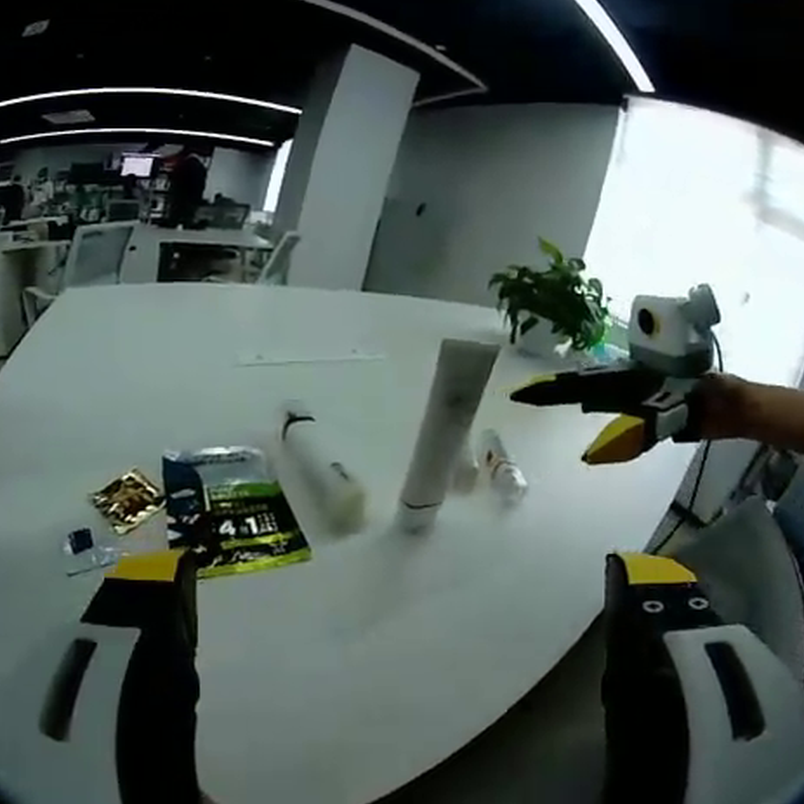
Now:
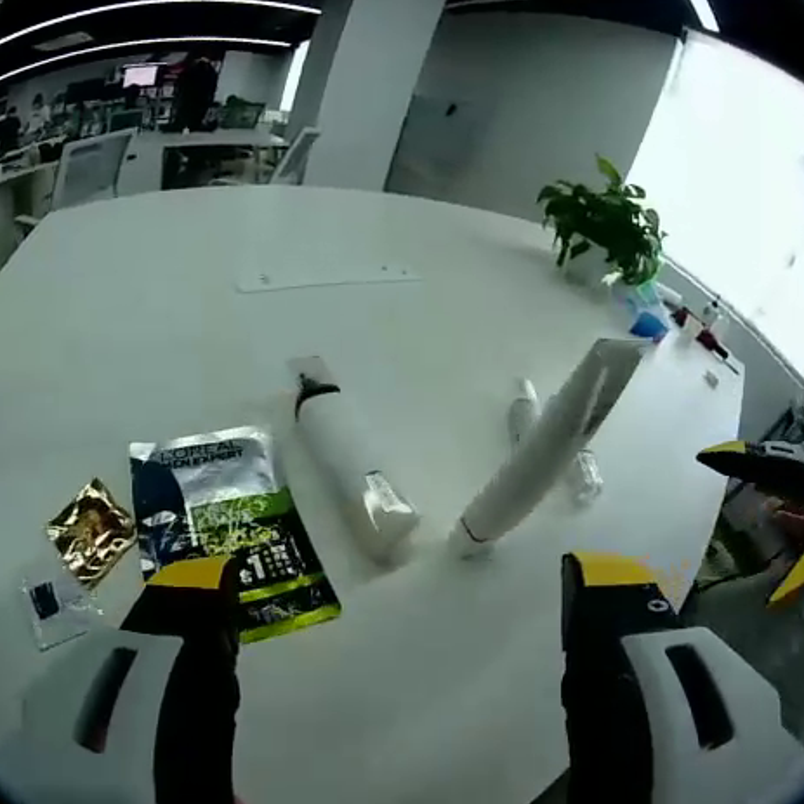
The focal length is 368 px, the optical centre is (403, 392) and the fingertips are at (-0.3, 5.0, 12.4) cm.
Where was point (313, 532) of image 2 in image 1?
[294, 507]
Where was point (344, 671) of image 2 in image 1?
[311, 596]
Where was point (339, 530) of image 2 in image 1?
[313, 507]
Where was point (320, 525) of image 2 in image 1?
[300, 503]
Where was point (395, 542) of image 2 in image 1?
[353, 509]
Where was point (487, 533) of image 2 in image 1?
[419, 497]
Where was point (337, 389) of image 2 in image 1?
[313, 419]
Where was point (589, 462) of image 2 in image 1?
[514, 471]
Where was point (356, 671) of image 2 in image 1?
[321, 597]
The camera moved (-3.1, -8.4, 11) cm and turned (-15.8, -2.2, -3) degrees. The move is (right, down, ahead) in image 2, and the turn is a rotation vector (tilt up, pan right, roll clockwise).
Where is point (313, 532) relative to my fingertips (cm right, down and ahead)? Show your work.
Match in image 1: (294, 507)
Lens distortion: small
Without the rotation = (294, 507) rotated by (15.8, 2.2, 3) degrees = (311, 396)
Disparity in y = 396 − 532 = -136 px
Pixels from centre = 396 − 392 = 4 px
Depth = (focal length × move down − pixels from centre × move ahead) / disparity = (368 × (-8.4) − 4 × 11) / (-136) = (-3091.2 − 44) / (-136) = -3135.2 / (-136) = 23.1 cm
Right of the camera ≈ -6.1 cm
Down from the camera ≈ 9.4 cm
Offset = (right, down, depth) − fingertips = (-6.1, 9.4, 23.1) − (-0.3, 5.0, 12.4) = (-5.8, 4.4, 10.7) cm
Is that point where the fingertips would close? no
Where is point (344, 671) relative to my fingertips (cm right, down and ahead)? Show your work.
Match in image 1: (311, 596)
Lens distortion: too large to triangulate
Depth by eye ≈ 16.8 cm
Right of the camera ≈ -3.5 cm
Down from the camera ≈ 16.3 cm
Offset = (right, down, depth) − fingertips = (-3.5, 16.3, 16.8) − (-0.3, 5.0, 12.4) = (-3.2, 11.3, 4.4) cm
Is that point where the fingertips would close? no
